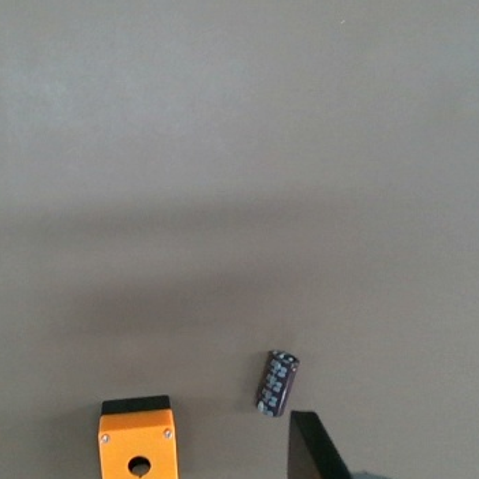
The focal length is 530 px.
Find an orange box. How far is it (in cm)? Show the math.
Position in the image: (135, 427)
Endpoints: (100, 454), (175, 447)
Span in the image = sqrt((175 - 100)**2 + (454 - 447)**2) = 75 px
Actual span ~ 7.1 cm
Distance from the camera = focal length * actual span / span in the image = 530 * 7.1 / 75 = 50.2 cm
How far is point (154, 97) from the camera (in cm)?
50.4
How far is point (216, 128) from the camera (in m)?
0.514
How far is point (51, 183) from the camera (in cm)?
51.0
